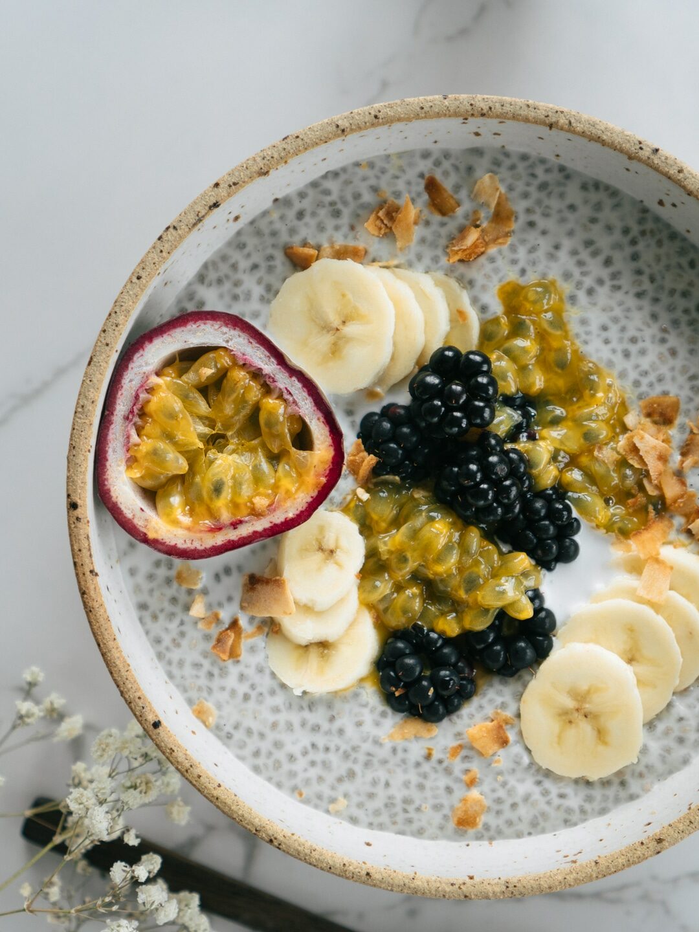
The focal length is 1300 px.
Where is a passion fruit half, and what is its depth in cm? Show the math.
Pixel: (213, 439)
Endpoints: (106, 398), (334, 485)
Span in the image = √((334 − 106)² + (485 − 398)²) = 244 px
Physical span ≈ 5.4 cm
Depth = focal length × physical span ÷ span in the image = 1300 × 5.4 ÷ 244 = 28.8 cm
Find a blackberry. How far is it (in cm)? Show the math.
Pixel: (425, 674)
Endpoints: (385, 644), (465, 701)
Span in the image = √((465 − 385)² + (701 − 644)²) = 98 px
Physical span ≈ 2.2 cm
Depth = focal length × physical span ÷ span in the image = 1300 × 2.2 ÷ 98 = 29.2 cm
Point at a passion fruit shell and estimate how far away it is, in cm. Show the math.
Pixel: (127, 435)
Endpoints: (118, 523), (287, 359)
Span in the image = √((287 − 118)² + (523 − 359)²) = 235 px
Physical span ≈ 5.2 cm
Depth = focal length × physical span ÷ span in the image = 1300 × 5.2 ÷ 235 = 28.8 cm
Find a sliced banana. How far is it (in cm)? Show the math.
Pixel: (582, 713)
Endpoints: (578, 644), (588, 779)
Span in the image = √((588 − 578)² + (779 − 644)²) = 135 px
Physical span ≈ 3.1 cm
Depth = focal length × physical span ÷ span in the image = 1300 × 3.1 ÷ 135 = 29.9 cm
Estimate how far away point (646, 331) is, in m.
0.306
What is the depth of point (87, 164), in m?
0.328
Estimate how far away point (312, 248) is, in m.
0.301
